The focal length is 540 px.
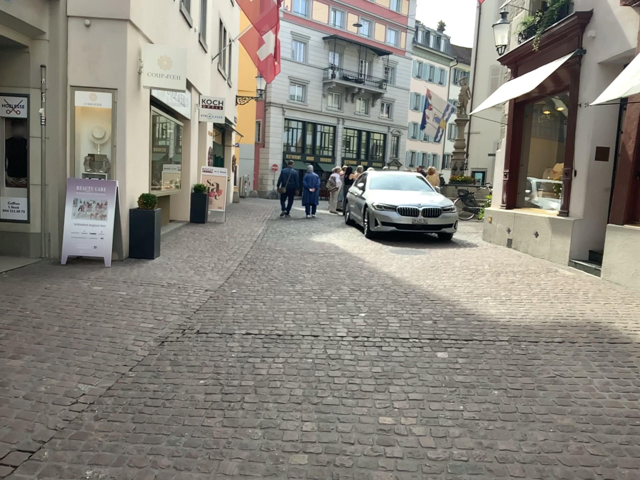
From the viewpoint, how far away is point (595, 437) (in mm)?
2754

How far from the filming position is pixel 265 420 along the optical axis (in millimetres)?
2926

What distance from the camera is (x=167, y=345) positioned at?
4.14 meters

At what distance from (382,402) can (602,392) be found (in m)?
1.38

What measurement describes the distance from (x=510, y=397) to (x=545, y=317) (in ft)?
6.73

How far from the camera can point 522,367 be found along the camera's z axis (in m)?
3.68

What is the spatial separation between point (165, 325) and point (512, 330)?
9.76 feet

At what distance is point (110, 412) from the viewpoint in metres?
3.01

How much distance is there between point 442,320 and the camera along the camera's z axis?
4848 mm

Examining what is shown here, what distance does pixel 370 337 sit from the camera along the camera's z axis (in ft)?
14.2

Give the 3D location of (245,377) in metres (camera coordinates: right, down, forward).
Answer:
(-0.46, 0.90, 3.52)

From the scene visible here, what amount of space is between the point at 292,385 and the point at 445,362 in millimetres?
1129

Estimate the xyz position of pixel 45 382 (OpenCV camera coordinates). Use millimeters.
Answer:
(-1695, 894, 3369)

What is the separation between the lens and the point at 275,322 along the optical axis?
187 inches

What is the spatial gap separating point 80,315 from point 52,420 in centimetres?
204

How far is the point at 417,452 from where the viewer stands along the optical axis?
2.60 meters

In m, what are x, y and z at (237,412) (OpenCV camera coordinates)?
(-0.43, 0.97, 3.02)
